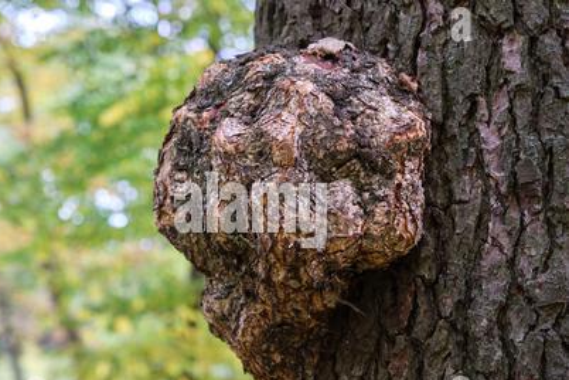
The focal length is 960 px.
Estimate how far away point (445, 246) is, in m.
0.843
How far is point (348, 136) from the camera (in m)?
0.798
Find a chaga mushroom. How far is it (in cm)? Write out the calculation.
Pixel: (302, 175)
Opposite edges: (248, 370), (330, 38)
Size in the image = sqrt((330 - 248)^2 + (370 - 38)^2) = 342 px
Real size ≈ 29.0 cm
Distance = focal length * real size / size in the image = 960 * 29.0 / 342 = 81.4 cm
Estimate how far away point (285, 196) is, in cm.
78.2
